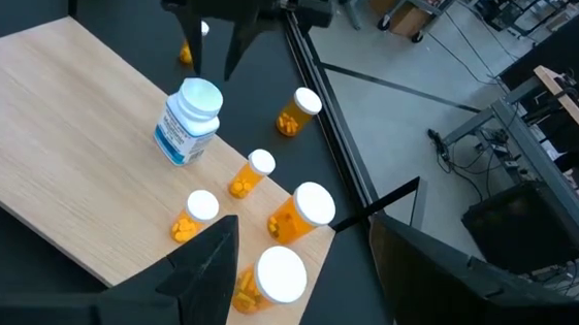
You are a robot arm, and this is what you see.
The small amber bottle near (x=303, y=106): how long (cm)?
around 7.8 centimetres
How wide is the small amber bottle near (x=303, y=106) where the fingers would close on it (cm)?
around 4.0 centimetres
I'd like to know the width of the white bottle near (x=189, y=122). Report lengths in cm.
around 4.9 centimetres
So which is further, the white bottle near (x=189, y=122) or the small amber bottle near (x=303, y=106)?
the small amber bottle
